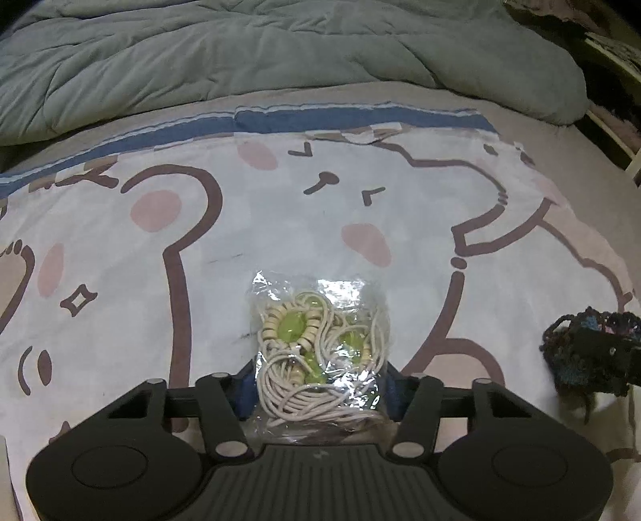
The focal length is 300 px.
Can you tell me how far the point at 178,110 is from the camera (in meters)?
0.322

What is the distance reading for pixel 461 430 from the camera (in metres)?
0.149

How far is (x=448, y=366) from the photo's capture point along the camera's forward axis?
0.577ft

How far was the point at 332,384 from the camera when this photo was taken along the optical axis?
0.124 meters

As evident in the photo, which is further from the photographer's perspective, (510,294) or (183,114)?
(183,114)

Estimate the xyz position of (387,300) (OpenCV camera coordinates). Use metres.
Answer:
(0.045, 0.004, 0.195)

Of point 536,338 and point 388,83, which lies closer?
point 536,338

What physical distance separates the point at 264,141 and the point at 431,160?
17.2 cm

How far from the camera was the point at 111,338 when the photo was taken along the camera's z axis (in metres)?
0.152

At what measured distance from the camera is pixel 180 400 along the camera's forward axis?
88 mm

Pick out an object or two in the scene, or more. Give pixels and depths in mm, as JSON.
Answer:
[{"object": "rumpled grey duvet", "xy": [280, 52], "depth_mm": 345}, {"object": "bear-print sheet", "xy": [280, 224], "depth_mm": 214}]

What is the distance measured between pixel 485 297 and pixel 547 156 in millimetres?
449

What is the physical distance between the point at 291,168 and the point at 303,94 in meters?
0.214

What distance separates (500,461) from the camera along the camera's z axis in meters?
0.050

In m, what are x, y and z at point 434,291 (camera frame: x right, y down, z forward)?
(0.082, -0.002, 0.204)

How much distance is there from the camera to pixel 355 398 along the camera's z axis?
12.4 cm

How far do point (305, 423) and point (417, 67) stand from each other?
592mm

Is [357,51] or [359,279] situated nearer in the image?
[359,279]
